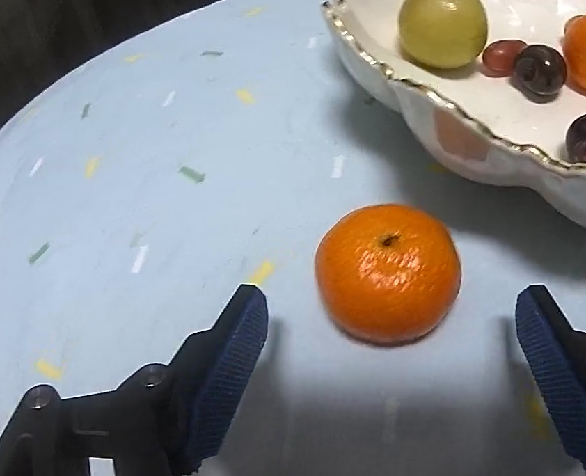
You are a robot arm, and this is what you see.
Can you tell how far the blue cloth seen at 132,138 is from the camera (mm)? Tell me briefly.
Maybe 228 millimetres.
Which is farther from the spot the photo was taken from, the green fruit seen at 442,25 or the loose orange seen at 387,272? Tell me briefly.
the green fruit
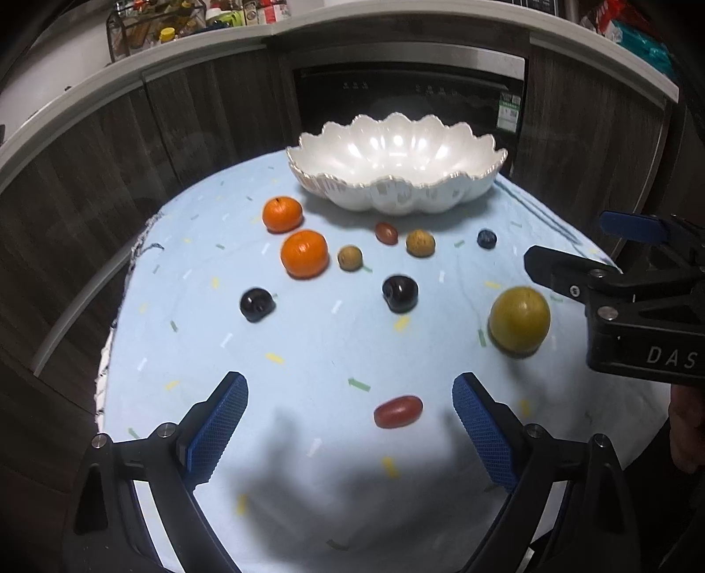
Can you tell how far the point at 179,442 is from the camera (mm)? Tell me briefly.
Maybe 60 millimetres.
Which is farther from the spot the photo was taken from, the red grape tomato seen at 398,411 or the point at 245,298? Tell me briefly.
the point at 245,298
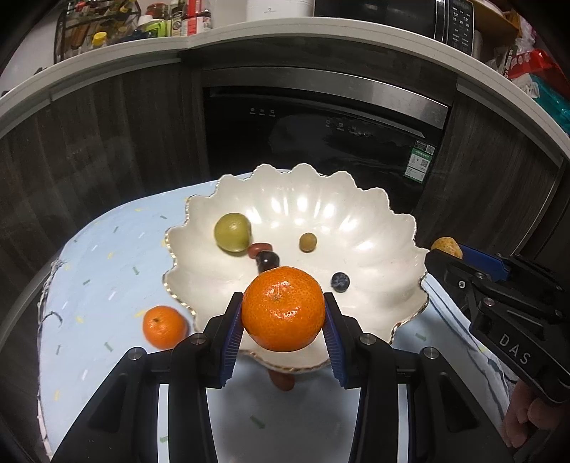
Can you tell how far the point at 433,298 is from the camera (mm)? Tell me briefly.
Maybe 227 millimetres.
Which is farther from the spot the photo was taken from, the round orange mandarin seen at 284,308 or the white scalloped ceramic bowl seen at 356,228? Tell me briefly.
the white scalloped ceramic bowl
